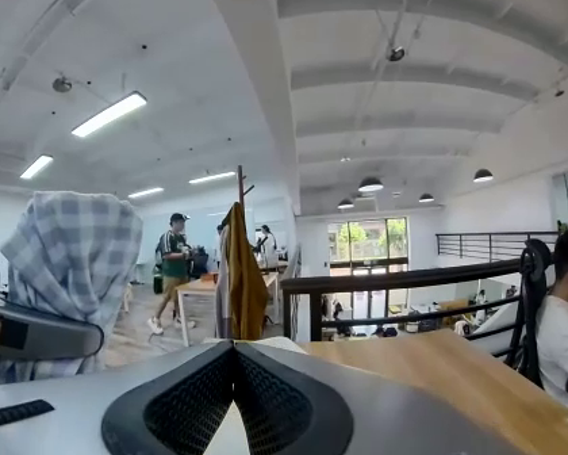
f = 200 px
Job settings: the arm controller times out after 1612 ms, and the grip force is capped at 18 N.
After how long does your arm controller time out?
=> It times out after 1612 ms.
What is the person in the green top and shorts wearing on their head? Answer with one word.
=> Cap
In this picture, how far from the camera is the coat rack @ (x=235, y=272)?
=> The distance between the camera and the coat rack @ (x=235, y=272) comes out to 1.1 m.
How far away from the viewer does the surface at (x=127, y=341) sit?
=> The distance from the camera to the surface at (x=127, y=341) is 2.0 m.
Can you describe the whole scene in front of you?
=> You are in a bright, white-walled room with strip lights on the left and a high, curved ceiling with dome-shaped lamps on the right. On the left, a checked cloth is draped over something, a person in a cap and shorts is near a table, and mustard-coloured clothing hangs from a wooden stand. On the right, a black railing runs beside a wooden surface, with tall windows beyond it and part of a person at the edge.
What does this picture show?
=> It shows a bright, open office-like space on an upper level, with black gripper fingers in the foreground, a few people, tables and a railing overlooking a lower floor.
